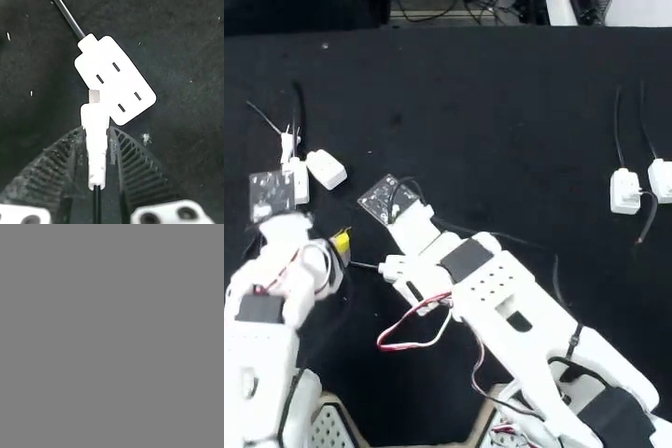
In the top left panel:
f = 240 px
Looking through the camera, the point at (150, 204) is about 0.081 metres away.
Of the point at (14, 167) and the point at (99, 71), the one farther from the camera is the point at (14, 167).
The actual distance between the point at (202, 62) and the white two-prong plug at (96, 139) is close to 0.088 metres.
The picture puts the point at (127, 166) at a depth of 0.099 metres.
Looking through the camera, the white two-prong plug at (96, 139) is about 0.122 metres away.
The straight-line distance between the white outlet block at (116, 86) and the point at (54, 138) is 0.061 metres.
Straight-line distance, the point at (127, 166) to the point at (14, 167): 0.105 metres.
